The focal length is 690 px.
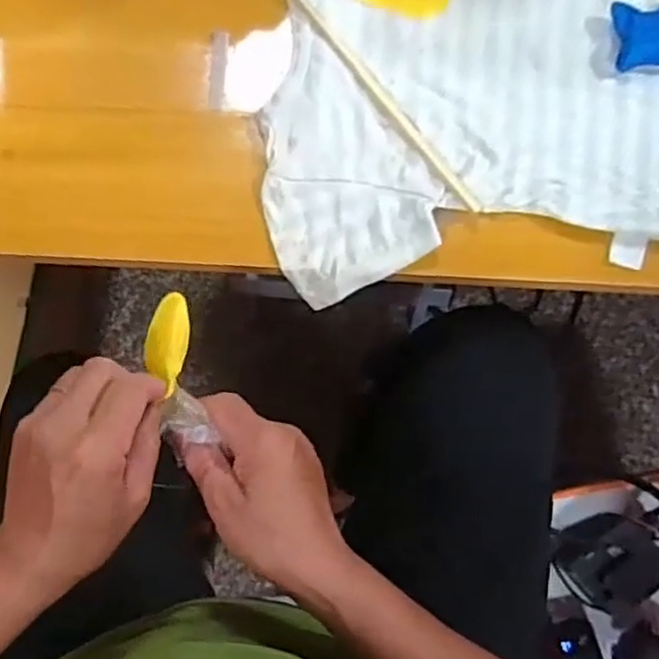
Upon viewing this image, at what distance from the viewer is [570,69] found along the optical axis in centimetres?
53.0

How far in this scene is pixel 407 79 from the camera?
51.7 cm

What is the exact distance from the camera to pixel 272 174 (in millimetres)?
488

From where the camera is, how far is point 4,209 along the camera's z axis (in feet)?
1.599

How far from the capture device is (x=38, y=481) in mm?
309

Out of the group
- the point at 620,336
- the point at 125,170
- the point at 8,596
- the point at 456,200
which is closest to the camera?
the point at 8,596

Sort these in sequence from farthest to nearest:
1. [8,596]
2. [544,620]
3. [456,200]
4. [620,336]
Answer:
[620,336]
[544,620]
[456,200]
[8,596]

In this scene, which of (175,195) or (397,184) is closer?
(397,184)

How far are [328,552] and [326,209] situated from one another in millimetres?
237

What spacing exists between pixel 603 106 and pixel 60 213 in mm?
383

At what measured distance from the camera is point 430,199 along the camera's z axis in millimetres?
482

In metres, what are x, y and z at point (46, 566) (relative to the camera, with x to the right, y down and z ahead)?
(-0.140, 0.117, 0.314)

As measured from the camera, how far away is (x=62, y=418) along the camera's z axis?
0.315 meters

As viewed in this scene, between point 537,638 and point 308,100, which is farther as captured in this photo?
point 537,638

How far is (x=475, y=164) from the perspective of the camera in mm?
500

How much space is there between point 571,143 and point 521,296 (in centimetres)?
54.8

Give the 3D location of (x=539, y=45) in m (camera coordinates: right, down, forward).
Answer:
(0.137, -0.188, 0.533)

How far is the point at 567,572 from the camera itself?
706mm

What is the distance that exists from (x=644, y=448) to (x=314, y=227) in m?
0.693

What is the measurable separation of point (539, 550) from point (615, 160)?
1.327 feet

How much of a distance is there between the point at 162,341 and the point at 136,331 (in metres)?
0.628

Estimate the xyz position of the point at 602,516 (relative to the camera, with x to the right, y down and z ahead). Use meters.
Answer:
(0.269, 0.191, 0.722)

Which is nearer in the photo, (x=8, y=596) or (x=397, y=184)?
(x=8, y=596)
